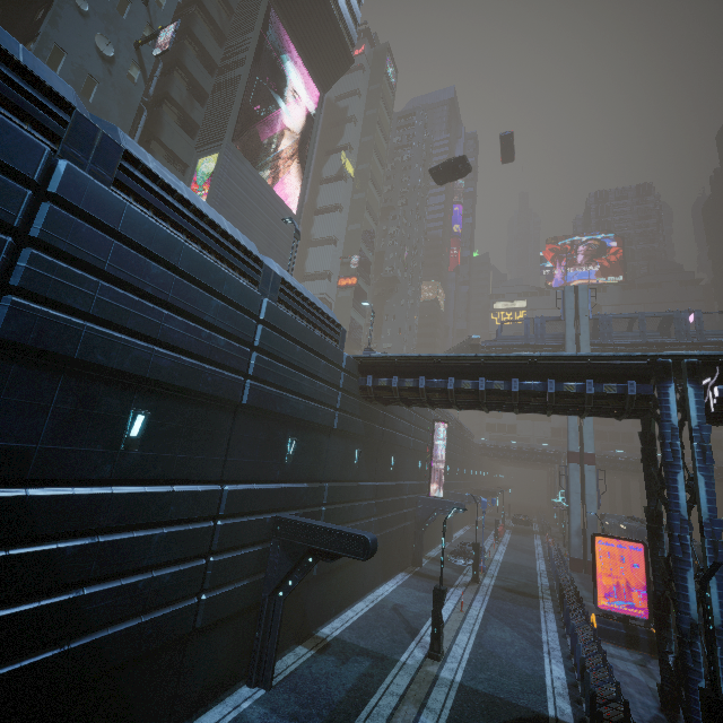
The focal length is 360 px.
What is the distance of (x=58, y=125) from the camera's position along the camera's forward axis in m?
7.08

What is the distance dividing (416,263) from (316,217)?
28.5 m

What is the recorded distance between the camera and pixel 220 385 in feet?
33.6

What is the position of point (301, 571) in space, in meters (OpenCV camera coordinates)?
(-1.96, 6.78, 11.70)

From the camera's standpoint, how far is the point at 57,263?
22.0 ft

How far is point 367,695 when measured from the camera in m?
11.5

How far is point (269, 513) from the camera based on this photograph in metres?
12.3

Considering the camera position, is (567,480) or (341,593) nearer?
(341,593)

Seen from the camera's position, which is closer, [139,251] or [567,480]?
[139,251]

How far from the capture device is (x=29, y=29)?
707 inches

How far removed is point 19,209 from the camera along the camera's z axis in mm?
6199

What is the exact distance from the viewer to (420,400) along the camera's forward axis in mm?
17453

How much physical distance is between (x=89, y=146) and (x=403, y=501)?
24.2m

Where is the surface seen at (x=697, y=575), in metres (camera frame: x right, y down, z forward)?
(11.71, 7.46, 12.59)

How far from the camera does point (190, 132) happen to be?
26.5 meters

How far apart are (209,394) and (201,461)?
1839 millimetres

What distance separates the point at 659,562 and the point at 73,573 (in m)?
18.6

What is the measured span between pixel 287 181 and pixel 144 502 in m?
34.0

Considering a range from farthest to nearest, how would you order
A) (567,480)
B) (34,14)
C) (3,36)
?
(567,480) → (34,14) → (3,36)

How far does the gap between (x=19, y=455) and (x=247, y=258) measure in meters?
7.86

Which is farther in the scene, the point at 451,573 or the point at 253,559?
the point at 451,573

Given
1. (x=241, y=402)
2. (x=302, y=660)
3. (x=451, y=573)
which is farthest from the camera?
(x=451, y=573)

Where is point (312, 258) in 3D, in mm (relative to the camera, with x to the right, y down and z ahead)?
(-7727, -16254, 56844)
